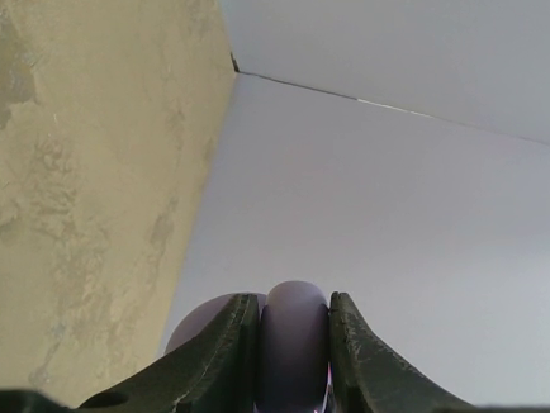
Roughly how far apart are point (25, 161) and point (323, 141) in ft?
1.929

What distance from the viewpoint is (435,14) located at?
60.3 cm

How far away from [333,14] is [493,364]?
592 millimetres

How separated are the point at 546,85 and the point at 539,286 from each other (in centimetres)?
33.5

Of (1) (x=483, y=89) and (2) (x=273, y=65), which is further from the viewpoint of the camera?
(2) (x=273, y=65)

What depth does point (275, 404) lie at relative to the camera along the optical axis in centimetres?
12.5

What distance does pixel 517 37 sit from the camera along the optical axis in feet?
1.970

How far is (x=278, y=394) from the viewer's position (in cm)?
12.5

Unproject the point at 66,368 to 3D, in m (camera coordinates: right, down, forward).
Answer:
(-0.187, 0.146, 0.455)

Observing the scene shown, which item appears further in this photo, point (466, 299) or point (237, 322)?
point (466, 299)

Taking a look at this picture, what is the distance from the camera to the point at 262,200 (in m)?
0.828

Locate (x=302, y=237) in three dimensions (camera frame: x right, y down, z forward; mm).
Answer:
(46, 51, 812)

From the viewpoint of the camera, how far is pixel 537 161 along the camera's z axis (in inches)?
33.24

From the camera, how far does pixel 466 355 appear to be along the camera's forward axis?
0.767 metres

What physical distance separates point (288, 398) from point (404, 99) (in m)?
0.776

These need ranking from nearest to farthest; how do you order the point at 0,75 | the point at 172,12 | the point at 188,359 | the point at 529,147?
the point at 188,359 < the point at 0,75 < the point at 172,12 < the point at 529,147

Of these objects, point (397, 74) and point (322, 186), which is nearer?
point (397, 74)

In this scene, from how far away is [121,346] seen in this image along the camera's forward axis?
58.5 centimetres

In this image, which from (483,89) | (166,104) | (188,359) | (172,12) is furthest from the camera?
(483,89)

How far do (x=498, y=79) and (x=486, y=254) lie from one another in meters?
0.289

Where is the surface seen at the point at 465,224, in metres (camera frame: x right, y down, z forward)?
(0.327, 0.031, 0.817)

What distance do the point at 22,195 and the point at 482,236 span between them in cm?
70.7

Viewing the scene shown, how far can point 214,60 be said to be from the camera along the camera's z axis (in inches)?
27.50
